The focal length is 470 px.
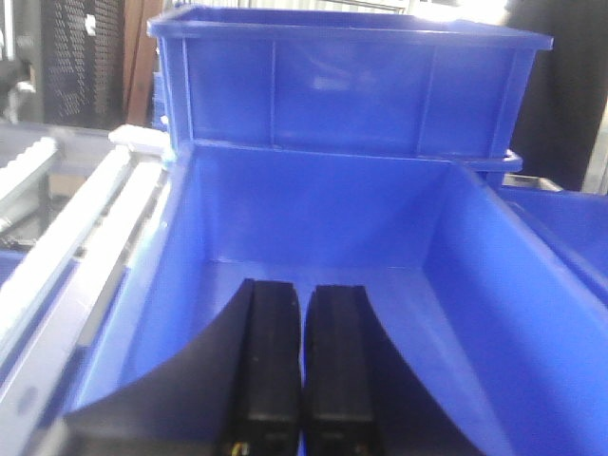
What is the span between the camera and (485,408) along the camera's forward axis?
46.6 cm

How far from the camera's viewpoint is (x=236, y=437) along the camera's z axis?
0.236 feet

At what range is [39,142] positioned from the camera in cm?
96.0

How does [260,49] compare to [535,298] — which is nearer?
[535,298]

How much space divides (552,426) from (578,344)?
7.6 cm

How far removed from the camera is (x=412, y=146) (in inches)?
24.01

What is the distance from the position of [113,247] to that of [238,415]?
0.597 meters

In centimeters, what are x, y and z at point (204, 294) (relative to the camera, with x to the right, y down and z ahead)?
(-10.7, 10.7, 57.0)

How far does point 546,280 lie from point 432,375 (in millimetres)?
170

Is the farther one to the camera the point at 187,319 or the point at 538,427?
the point at 187,319

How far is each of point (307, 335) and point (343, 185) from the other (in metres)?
0.505

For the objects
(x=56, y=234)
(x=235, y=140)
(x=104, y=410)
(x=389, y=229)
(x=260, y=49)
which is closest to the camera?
(x=104, y=410)

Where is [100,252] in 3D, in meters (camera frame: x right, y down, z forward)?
(-0.250, 0.059, 0.612)

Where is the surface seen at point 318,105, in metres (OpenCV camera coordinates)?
(0.031, -0.124, 0.578)

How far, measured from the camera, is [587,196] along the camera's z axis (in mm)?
641

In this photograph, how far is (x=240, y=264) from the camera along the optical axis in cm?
62.8

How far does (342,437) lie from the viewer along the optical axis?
0.071 metres

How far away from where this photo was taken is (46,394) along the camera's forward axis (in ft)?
1.351

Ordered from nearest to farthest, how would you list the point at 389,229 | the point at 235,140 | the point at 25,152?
the point at 235,140 < the point at 389,229 < the point at 25,152

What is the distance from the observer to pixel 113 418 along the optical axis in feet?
0.206

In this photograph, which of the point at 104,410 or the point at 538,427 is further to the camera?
the point at 538,427

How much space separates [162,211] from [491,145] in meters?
0.433

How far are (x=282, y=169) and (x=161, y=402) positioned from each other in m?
0.517
